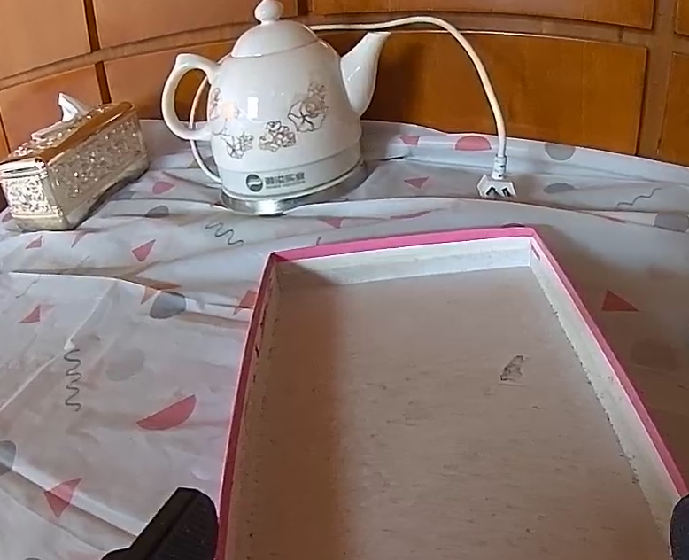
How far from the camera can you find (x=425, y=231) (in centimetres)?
39.4

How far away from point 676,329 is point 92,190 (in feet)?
2.002

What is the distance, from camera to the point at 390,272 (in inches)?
14.86

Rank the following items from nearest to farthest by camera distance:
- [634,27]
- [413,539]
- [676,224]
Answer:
1. [413,539]
2. [676,224]
3. [634,27]

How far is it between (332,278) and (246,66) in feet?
0.741

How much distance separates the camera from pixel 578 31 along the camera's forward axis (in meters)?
0.459

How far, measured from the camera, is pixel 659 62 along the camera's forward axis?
0.436 metres

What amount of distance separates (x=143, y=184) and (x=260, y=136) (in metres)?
0.235

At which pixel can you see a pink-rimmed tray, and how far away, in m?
[625,384], 0.229 m

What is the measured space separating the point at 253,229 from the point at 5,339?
0.241m

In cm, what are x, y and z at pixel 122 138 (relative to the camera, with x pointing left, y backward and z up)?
(28.1, -62.5, 17.7)

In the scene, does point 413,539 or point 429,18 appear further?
point 429,18

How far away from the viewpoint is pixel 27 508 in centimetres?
24.6

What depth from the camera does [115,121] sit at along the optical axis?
608 mm

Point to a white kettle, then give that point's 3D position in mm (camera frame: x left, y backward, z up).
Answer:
(284, 127), at (56, -468, 135)

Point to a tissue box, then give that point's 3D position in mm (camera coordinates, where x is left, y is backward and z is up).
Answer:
(72, 167), at (316, -561, 133)

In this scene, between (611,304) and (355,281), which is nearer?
(611,304)

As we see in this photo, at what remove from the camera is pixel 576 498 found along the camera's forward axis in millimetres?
211

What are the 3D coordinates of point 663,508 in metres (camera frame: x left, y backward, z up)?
(-0.131, -0.184, -0.095)

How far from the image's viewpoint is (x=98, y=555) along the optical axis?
22.0 centimetres
